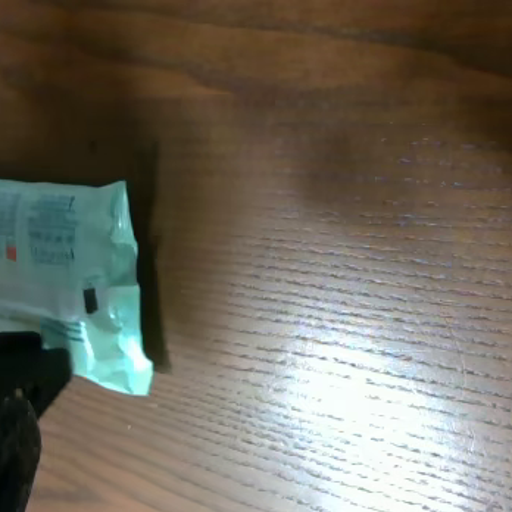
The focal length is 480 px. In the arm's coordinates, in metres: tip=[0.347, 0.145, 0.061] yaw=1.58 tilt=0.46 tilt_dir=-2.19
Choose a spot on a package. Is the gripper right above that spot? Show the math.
Package: pixel (21, 264)
Spot straight below the gripper: (351, 335)
Error right in the image ≈ -0.125 m
Error up in the image ≈ 0.019 m
Image right, in the arm's axes = (cos(yaw), sin(yaw)) = (cos(1.58), sin(1.58)) = (-0.009, 1.000)
Image up, in the arm's axes = (-sin(yaw), cos(yaw)) = (-1.000, -0.009)
Move = error right × image right + error up × image up = -0.125 × (-0.009, 1.000) + 0.019 × (-1.000, -0.009) = (-0.018, -0.125) m
Target = tip + move = (0.347, 0.145) + (-0.018, -0.125) = (0.329, 0.020) m
Distance to move = √((-0.018)² + (-0.125)²) = 0.126 m
Lined up (within 0.02 m)? 0.126 ≥ 0.02, so no
